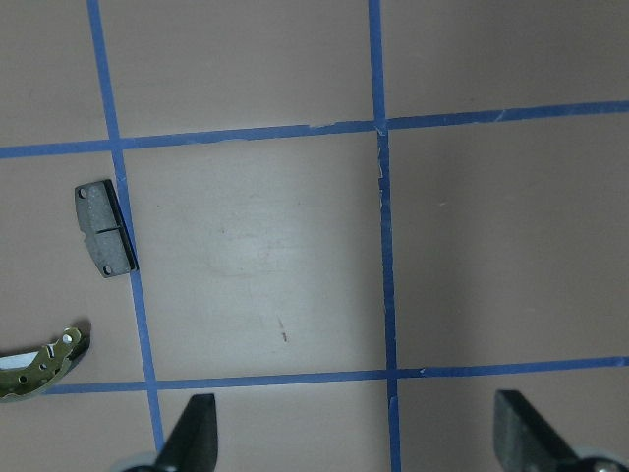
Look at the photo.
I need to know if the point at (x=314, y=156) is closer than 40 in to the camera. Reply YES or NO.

YES.

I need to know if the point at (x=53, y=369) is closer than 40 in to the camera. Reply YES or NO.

YES.

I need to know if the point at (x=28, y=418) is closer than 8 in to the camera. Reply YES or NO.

NO.

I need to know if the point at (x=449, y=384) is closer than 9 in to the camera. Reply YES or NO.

NO.

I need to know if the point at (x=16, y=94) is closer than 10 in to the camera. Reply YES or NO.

NO.

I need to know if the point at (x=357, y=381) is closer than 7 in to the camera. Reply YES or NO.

NO.

